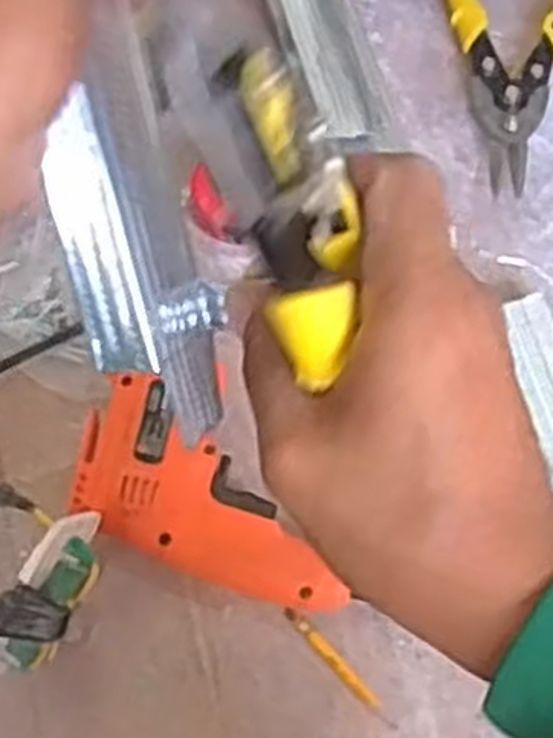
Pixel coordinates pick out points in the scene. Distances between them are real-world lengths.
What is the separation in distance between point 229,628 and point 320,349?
0.42 meters

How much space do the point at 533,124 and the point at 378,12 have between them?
0.15 m

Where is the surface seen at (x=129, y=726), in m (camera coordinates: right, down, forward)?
(-0.089, 0.216, 0.688)

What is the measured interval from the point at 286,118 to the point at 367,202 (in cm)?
5.0

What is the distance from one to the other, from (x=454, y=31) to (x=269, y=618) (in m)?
0.45

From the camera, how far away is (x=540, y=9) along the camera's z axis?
866 millimetres

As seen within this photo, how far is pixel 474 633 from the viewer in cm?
32.1

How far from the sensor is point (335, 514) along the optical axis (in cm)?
32.6

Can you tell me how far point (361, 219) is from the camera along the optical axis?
1.110 feet

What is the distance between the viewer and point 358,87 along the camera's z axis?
80.8 centimetres

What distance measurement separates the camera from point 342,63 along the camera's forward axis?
2.671 ft

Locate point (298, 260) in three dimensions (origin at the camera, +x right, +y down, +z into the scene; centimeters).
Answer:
(0.6, -2.9, 31.6)

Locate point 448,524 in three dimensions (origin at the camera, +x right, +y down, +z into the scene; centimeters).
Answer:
(4.9, 4.4, 32.0)

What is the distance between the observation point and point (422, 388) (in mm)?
314

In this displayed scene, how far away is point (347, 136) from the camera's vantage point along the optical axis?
80.1cm

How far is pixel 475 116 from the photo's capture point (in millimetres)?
839
